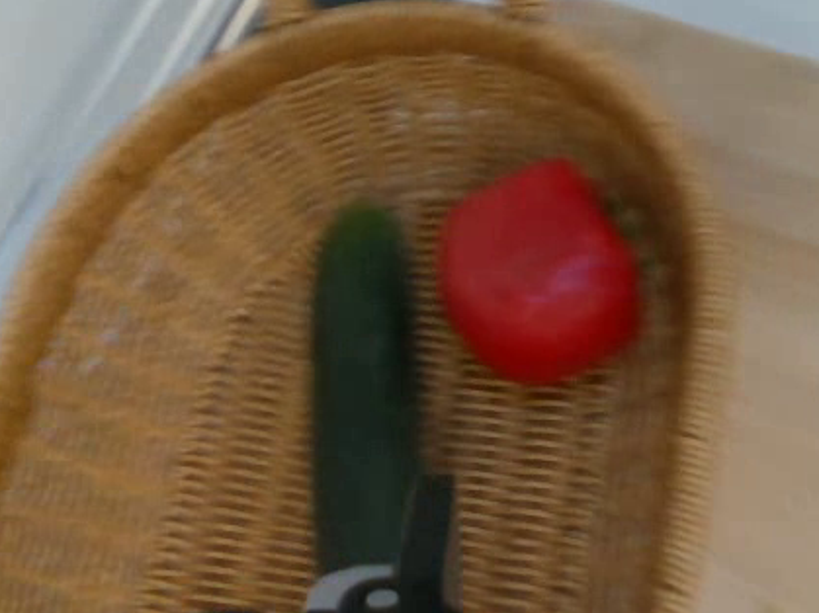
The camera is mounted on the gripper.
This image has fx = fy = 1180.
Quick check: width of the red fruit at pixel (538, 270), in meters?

0.064 m

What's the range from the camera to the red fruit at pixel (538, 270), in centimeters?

38.2 cm

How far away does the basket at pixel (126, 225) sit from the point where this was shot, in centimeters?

45.7 cm

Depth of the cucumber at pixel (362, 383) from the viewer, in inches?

16.1 in

